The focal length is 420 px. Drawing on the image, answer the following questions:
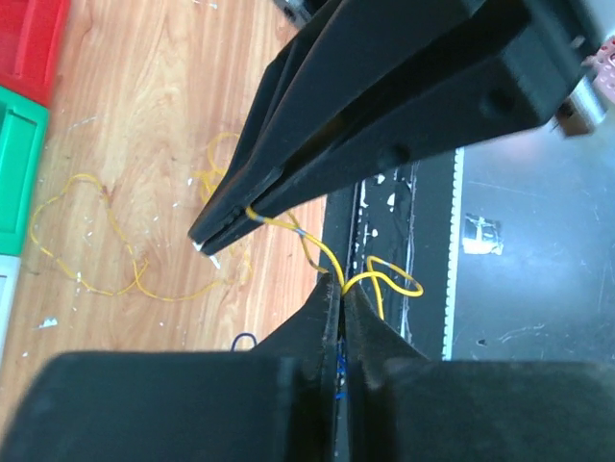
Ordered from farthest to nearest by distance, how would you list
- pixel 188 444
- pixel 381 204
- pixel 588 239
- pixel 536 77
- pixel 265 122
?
pixel 588 239 → pixel 381 204 → pixel 265 122 → pixel 536 77 → pixel 188 444

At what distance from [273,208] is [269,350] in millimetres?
65

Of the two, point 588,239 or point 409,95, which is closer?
point 409,95

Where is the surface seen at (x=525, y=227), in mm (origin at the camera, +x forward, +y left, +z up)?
(510, -281, 4)

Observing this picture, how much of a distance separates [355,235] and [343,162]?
1.089ft

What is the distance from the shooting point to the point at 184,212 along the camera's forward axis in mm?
402

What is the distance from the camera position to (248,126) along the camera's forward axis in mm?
163

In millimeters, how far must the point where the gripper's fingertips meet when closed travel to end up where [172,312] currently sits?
278

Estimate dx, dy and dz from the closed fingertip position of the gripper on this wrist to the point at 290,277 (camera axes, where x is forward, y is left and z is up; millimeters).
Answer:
(273, 28, -27)

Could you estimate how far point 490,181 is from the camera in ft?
1.659

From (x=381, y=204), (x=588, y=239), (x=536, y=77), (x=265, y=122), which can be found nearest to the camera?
(x=536, y=77)

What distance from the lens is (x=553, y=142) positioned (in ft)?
1.791

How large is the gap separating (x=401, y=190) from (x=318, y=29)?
355 millimetres

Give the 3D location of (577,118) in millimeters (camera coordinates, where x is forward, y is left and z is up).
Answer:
(102, -70, 29)

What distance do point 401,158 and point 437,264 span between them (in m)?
0.374

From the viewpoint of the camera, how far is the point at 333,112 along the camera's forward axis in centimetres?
11.2

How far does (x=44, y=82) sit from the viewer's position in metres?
0.351

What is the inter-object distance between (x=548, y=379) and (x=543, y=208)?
576 mm

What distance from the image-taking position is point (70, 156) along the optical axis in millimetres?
382

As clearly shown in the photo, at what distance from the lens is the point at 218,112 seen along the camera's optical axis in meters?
0.425

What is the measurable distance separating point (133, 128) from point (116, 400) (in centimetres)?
40.9

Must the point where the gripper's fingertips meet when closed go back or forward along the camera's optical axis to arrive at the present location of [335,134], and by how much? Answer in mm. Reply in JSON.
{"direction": "back", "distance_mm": 29}

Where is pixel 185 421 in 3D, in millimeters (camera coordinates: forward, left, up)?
(32, 9, -14)

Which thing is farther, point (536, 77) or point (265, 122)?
point (265, 122)

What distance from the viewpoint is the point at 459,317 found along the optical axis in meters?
0.464

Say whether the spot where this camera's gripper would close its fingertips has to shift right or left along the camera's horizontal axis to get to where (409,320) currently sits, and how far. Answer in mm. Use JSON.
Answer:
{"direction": "right", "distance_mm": 100}

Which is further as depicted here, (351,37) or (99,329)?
(99,329)
